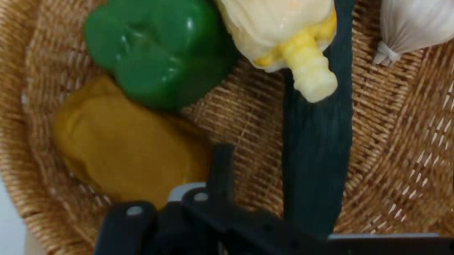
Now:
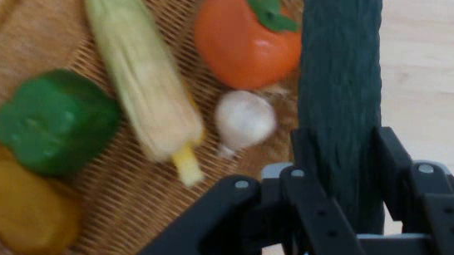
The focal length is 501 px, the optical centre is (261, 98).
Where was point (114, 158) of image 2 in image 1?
[241, 86]
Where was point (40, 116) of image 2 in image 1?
[149, 25]
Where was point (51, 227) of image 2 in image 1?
[179, 181]
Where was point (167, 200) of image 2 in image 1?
hidden
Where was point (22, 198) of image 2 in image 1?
[135, 144]
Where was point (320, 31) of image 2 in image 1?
out of view
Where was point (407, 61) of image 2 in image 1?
out of view
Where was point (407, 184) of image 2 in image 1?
on the gripper
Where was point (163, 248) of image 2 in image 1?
on the gripper
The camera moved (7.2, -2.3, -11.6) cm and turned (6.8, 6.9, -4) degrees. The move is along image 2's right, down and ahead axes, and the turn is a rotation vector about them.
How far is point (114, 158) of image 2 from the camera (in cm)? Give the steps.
Same point in image 1: (241, 86)
Lens distortion: small
Corrected for the turn = (241, 86) rotated by (-6.8, -6.9, 4) degrees = (179, 142)
Shift in x = 179 − 114 = 65 px
Pixels from centre = 179 − 261 = -82 px
Depth = (focal length × move right − pixels from centre × move ahead) / shift = (501 × 7.2 − (-82) × (-11.6)) / 65 = (3607.2 − 951.2) / 65 = 2656 / 65 = 40.9 cm
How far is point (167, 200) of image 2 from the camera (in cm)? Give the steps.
Same point in image 1: hidden, so can't triangulate
Depth ≈ 41.2 cm
